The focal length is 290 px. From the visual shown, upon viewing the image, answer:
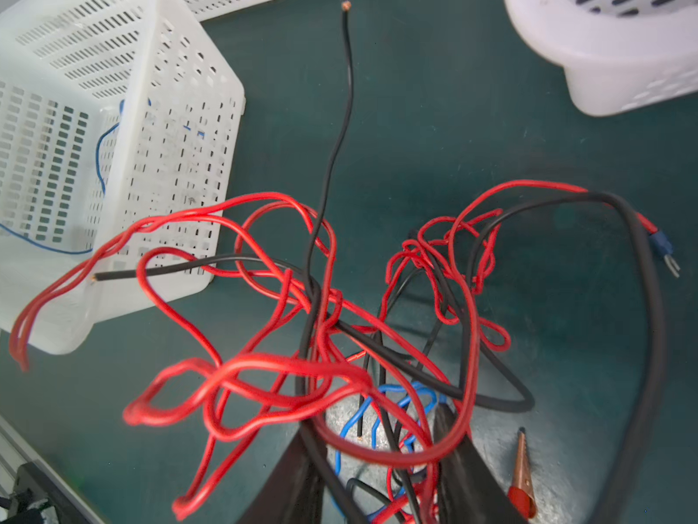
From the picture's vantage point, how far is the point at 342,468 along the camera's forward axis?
211 mm

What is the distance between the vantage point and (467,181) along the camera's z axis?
0.185 m

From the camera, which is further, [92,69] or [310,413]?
[92,69]

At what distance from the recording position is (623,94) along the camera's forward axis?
0.117 m

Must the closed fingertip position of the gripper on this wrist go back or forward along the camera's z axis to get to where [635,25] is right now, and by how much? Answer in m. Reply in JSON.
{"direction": "back", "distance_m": 0.028}

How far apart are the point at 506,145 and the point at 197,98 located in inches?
9.15

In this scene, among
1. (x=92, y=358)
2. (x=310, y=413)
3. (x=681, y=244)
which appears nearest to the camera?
(x=310, y=413)

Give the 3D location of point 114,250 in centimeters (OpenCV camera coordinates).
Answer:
(-13.4, -0.7, 18.6)

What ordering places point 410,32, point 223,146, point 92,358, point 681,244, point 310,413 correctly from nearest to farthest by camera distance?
point 310,413
point 681,244
point 410,32
point 223,146
point 92,358

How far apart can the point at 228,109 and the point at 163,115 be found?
7.4 centimetres

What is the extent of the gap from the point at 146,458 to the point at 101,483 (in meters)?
0.081

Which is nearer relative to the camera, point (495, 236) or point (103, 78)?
point (495, 236)

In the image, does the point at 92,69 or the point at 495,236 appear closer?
the point at 495,236

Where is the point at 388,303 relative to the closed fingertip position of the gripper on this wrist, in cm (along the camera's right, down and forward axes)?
(2.0, -2.1, 10.8)

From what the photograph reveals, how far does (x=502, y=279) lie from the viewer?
16.9 centimetres

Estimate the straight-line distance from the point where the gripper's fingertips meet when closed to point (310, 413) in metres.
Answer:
0.030

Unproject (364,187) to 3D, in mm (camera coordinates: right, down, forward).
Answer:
(13, -54, 223)

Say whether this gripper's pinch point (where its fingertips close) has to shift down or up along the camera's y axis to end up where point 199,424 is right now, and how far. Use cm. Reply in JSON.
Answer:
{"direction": "down", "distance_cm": 9.0}

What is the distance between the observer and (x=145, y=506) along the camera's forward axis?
310 millimetres

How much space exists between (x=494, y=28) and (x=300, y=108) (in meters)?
0.161

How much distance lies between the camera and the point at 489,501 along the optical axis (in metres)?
0.062

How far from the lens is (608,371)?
0.140 m

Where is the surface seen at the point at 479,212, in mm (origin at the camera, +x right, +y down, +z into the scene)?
(84, -30, 179)

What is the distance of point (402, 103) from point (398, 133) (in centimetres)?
2.2

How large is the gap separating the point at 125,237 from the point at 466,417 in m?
0.199

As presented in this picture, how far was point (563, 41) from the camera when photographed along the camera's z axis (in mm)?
75

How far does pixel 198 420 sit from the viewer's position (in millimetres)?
287
